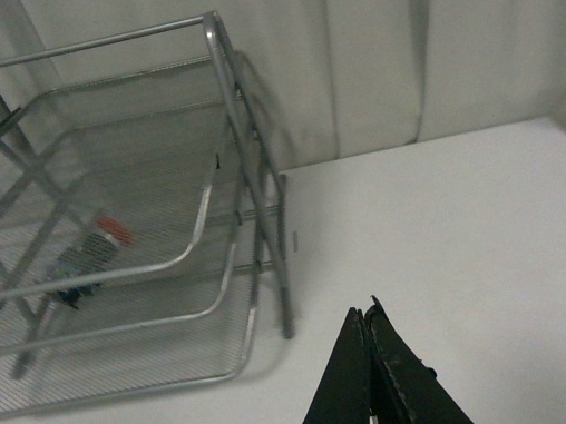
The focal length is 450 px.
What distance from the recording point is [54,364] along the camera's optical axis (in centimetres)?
45.5

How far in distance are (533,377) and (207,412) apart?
0.909ft

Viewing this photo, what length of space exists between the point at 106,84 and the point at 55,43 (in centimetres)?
6.6

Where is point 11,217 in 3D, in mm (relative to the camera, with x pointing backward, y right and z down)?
(-483, -286, 6)

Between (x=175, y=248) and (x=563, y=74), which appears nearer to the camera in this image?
(x=175, y=248)

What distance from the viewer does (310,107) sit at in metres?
0.576

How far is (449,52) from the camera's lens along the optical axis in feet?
1.730

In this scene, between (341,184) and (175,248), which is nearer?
(175,248)

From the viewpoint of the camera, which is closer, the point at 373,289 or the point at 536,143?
the point at 373,289

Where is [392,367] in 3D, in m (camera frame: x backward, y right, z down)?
(-0.076, 0.019, 0.027)

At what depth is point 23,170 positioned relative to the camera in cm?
53.0

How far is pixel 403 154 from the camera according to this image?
0.653 metres

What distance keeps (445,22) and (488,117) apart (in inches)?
6.05

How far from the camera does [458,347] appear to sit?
390mm

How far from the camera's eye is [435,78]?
1.803ft

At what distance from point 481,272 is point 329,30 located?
320 mm

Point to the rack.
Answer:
(244, 183)

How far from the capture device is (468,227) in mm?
510
